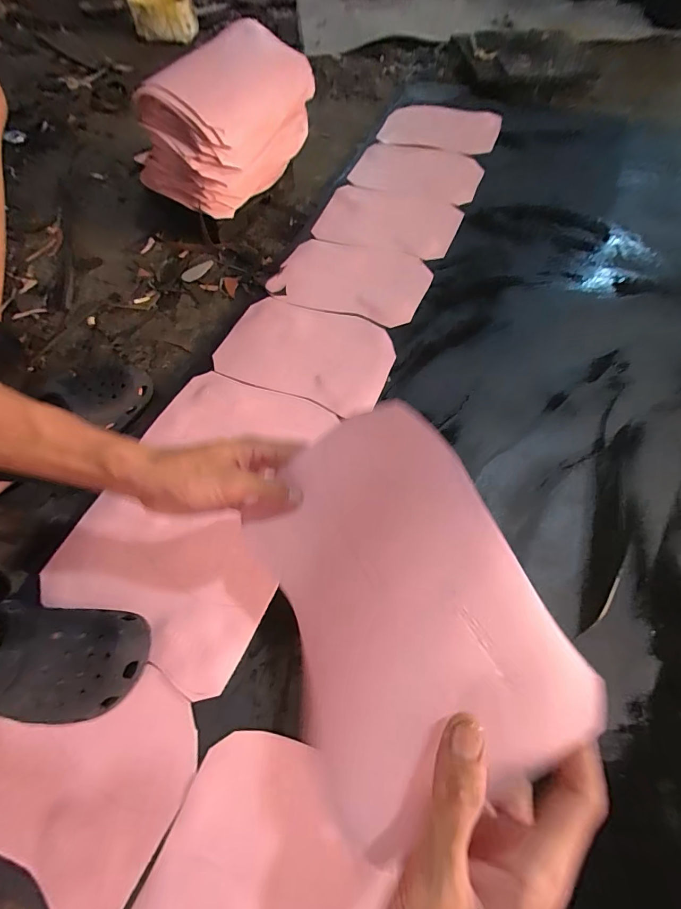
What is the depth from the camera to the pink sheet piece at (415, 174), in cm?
86.4
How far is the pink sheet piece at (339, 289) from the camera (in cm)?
71.6
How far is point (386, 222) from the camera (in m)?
0.791
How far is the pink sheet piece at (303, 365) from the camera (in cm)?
63.6
